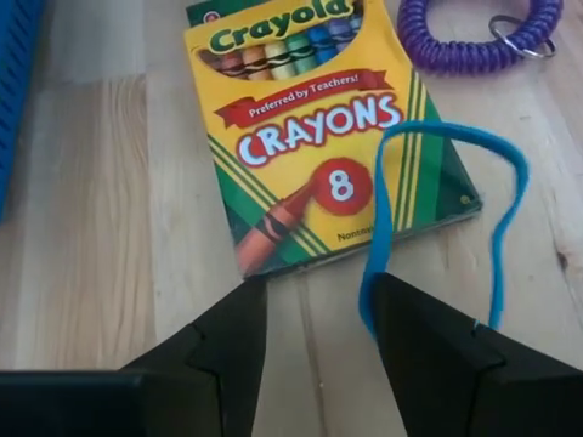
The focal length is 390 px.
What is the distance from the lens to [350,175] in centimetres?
11.7

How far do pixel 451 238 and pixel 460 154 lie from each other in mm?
29

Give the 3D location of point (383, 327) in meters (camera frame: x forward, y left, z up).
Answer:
(0.095, -0.022, -0.026)

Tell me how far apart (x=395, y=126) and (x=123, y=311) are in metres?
0.100

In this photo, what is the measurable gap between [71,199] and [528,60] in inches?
6.59

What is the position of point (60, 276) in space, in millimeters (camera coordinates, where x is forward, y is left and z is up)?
(125, 75, -19)

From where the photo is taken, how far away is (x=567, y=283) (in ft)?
0.367

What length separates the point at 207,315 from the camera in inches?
3.05

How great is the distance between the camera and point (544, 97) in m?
0.133

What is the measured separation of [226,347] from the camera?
0.211 feet

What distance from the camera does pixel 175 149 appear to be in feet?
0.453

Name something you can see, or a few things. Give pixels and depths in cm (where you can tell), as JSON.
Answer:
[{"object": "bench", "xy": [79, 219], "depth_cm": 13.2}, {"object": "blue rubber band", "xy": [446, 219]}, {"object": "crayon box", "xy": [324, 121], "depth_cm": 12.3}]

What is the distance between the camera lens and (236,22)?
14.3cm

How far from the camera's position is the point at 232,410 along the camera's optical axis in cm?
6.5

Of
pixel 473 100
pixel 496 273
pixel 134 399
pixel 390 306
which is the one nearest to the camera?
pixel 134 399

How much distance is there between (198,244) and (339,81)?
69 millimetres

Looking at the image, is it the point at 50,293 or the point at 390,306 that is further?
the point at 50,293

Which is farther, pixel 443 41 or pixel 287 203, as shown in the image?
pixel 443 41
